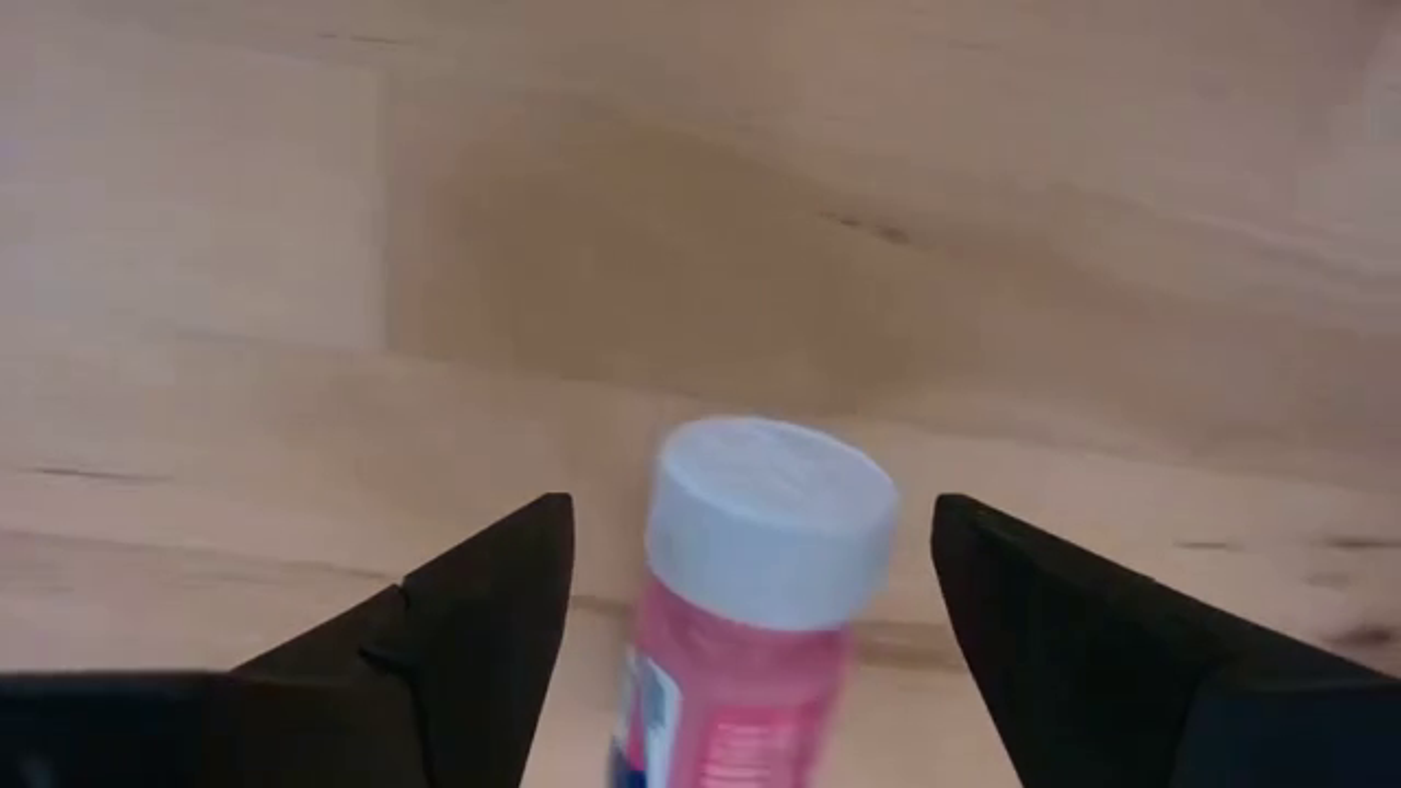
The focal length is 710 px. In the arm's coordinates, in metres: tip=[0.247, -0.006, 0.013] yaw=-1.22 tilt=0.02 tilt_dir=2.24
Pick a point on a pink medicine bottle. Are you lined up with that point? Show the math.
Pink medicine bottle: at (756, 638)
Spot straight below the gripper: (763, 518)
Error right in the image ≈ -0.003 m
Error up in the image ≈ -0.003 m
Image right, in the arm's axes = (cos(yaw), sin(yaw)) = (cos(-1.22), sin(-1.22)) = (0.344, -0.939)
Image up, in the arm's axes = (-sin(yaw), cos(yaw)) = (0.939, 0.344)
Move = error right × image right + error up × image up = -0.003 × (0.344, -0.939) + (-0.003) × (0.939, 0.344) = (-0.004, 0.002) m
New position = tip + move = (0.247, -0.006) + (-0.004, 0.002) = (0.243, -0.004) m
Length of the move = √((-0.004)² + 0.002²) = 0.004 m
Lined up (within 0.02 m)? 0.004 < 0.02, so yes
